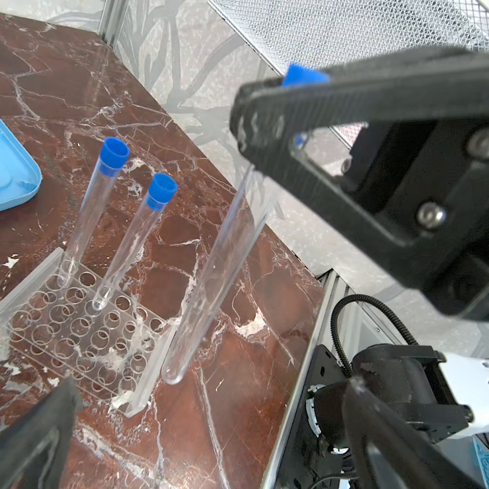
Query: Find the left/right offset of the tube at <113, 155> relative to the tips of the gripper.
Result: Should be 5.5 cm left.
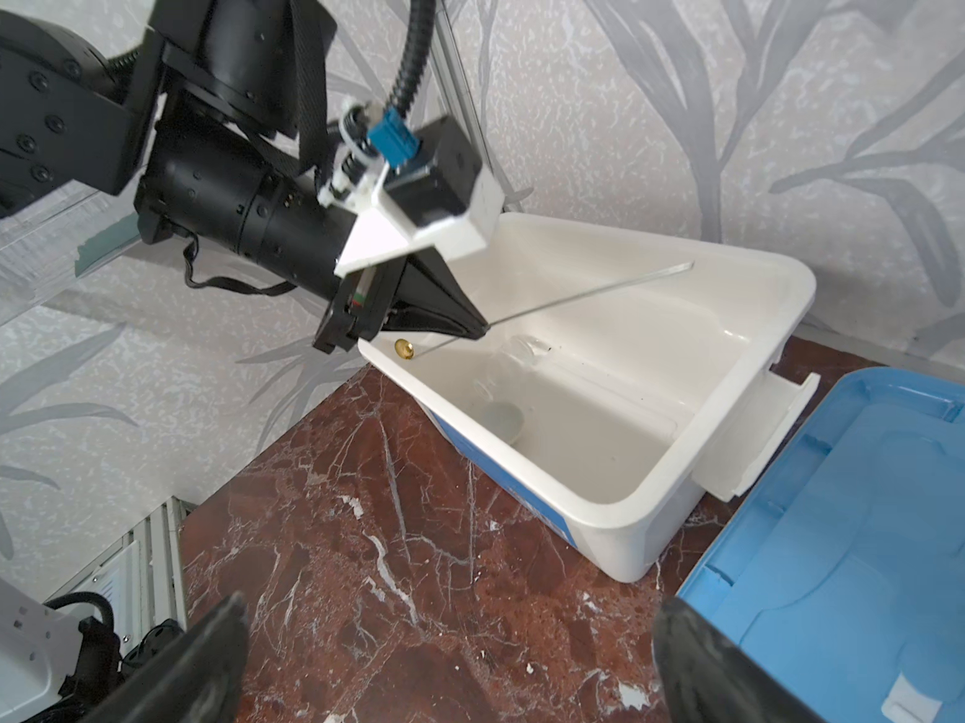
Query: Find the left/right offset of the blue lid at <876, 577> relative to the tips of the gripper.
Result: Should be 31.0 cm right.
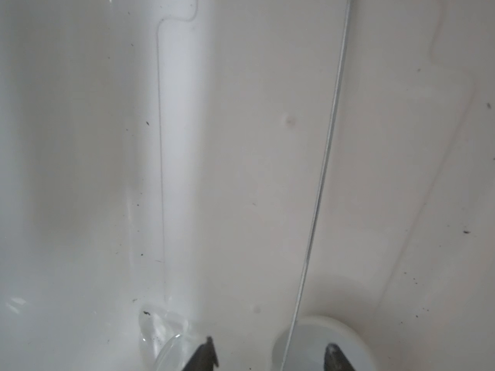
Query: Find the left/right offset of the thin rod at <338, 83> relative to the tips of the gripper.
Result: Should be 2.9 cm right.
